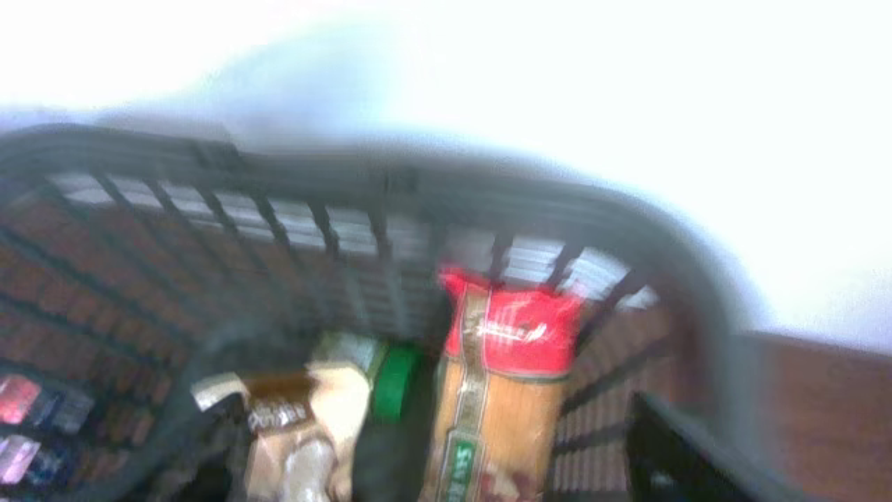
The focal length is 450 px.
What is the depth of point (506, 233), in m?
0.241
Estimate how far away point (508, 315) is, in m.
0.268
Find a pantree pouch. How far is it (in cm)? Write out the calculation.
Location: (512, 332)
Endpoints: (442, 385), (561, 396)
Span in the image = √((561 − 442)² + (396 − 385)²) = 120 px
Physical span ≈ 7.6 cm
Depth = focal length × physical span ÷ span in the image = 450 × 7.6 ÷ 120 = 28.5 cm
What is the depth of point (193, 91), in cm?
36.1
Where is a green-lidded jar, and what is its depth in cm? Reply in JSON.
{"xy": [388, 360], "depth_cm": 39.3}
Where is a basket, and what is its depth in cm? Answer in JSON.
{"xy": [193, 250], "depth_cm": 34.3}
